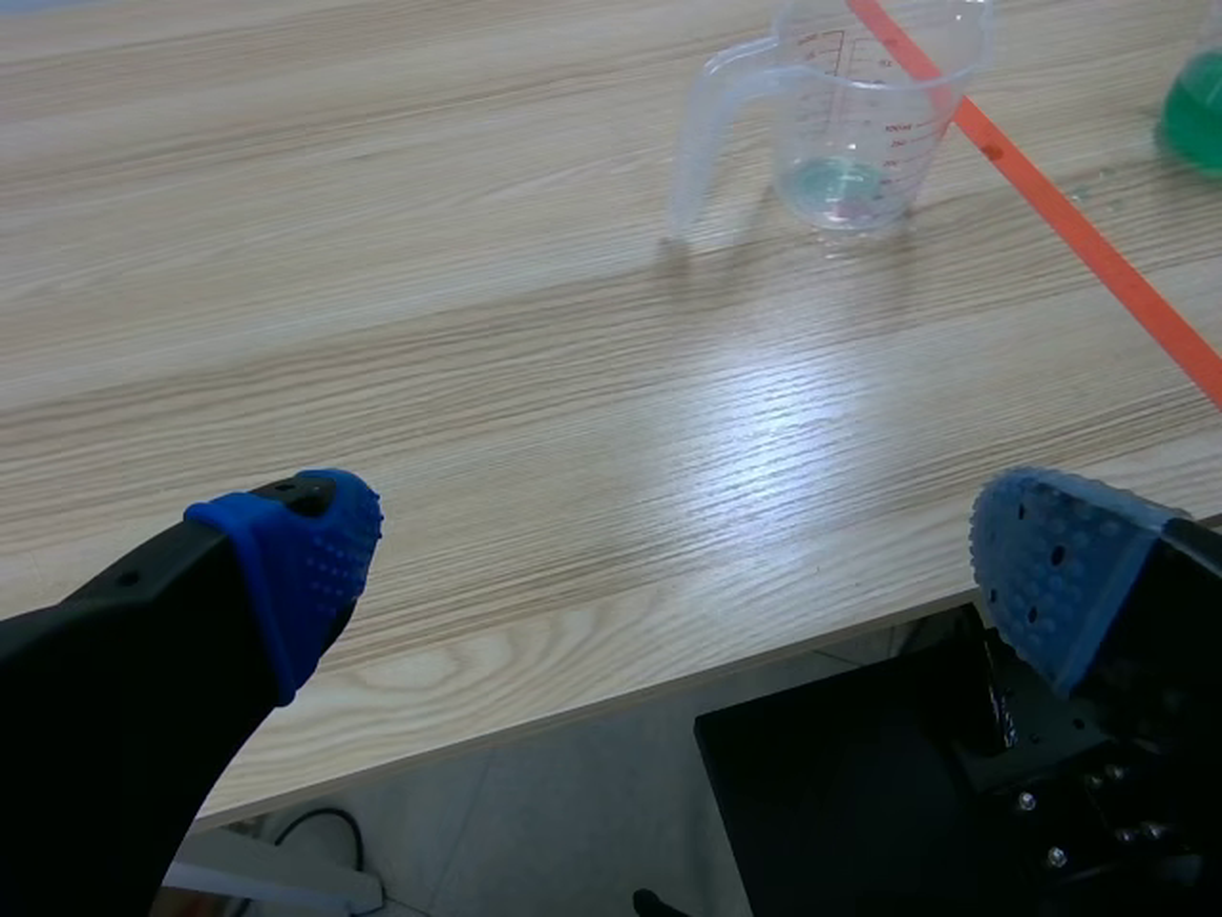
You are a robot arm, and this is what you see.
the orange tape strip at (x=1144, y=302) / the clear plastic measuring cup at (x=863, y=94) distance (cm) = 16.5
